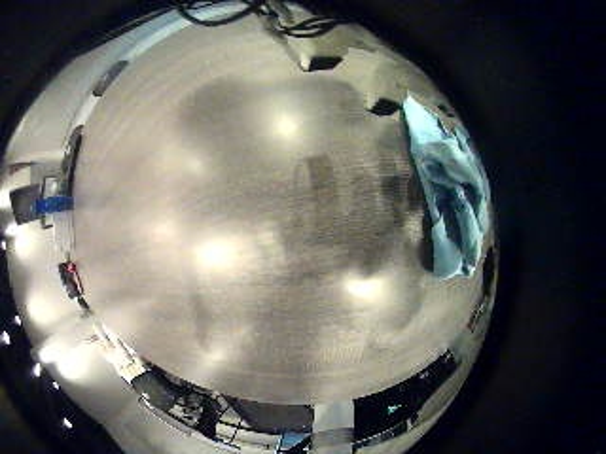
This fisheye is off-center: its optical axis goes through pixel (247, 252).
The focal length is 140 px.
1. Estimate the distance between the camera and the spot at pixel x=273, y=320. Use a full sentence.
Seen from the camera, the spot at pixel x=273, y=320 lies at a depth of 124 mm.
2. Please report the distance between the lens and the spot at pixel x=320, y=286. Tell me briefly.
The spot at pixel x=320, y=286 sits 104 mm from the camera.
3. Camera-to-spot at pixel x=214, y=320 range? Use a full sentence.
The z-distance from the camera to the spot at pixel x=214, y=320 is 147 mm.
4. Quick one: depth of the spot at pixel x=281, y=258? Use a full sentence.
Seen from the camera, the spot at pixel x=281, y=258 lies at a depth of 110 mm.
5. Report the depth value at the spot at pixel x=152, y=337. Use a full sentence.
The range from the camera to the spot at pixel x=152, y=337 is 217 mm.
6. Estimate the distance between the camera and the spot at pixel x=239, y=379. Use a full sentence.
The camera's distance to the spot at pixel x=239, y=379 comes out to 164 mm.
